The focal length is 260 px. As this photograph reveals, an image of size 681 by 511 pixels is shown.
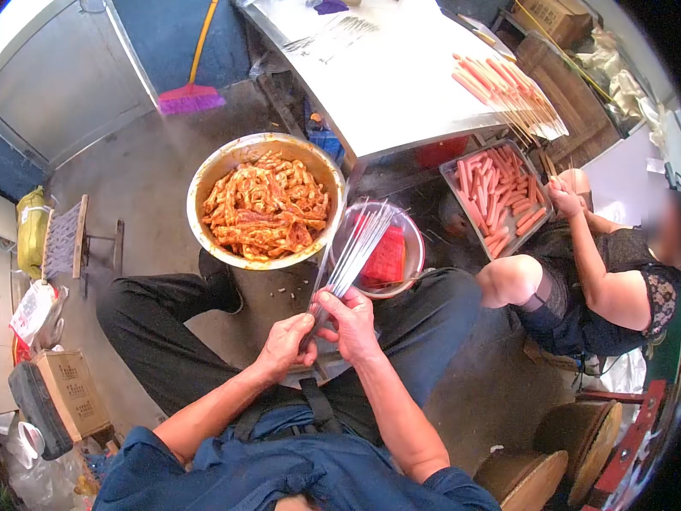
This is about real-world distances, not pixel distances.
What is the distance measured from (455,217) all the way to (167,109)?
124.6 cm

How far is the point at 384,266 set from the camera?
0.626m

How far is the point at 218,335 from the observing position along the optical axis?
714 mm

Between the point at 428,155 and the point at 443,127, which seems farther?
the point at 428,155

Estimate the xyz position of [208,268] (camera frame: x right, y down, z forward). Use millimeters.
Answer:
(-406, 41, 737)

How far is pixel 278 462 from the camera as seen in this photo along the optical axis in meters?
0.231

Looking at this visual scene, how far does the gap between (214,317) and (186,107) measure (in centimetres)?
87.8

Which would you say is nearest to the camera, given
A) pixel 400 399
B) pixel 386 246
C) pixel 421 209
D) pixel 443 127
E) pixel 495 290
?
pixel 400 399

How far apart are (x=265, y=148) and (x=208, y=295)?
1.227ft

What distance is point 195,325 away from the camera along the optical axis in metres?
0.684

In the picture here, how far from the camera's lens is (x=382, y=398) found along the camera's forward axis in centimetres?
34.9

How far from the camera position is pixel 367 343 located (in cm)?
36.0

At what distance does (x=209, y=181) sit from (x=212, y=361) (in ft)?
1.175

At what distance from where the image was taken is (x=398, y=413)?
33.6 centimetres

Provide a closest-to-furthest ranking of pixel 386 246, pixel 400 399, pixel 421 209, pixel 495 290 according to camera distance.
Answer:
pixel 400 399 < pixel 495 290 < pixel 386 246 < pixel 421 209

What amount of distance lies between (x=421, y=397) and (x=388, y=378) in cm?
11.1

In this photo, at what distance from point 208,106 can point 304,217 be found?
0.805m

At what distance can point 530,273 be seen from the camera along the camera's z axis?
45.4 cm

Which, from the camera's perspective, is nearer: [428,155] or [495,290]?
[495,290]

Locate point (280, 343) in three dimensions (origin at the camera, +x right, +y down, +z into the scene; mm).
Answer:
(-84, 127, 353)

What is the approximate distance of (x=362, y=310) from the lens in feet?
1.260

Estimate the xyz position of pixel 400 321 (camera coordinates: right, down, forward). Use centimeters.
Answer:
(10.6, 11.4, 43.9)

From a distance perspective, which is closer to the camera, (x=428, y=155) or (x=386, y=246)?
(x=386, y=246)
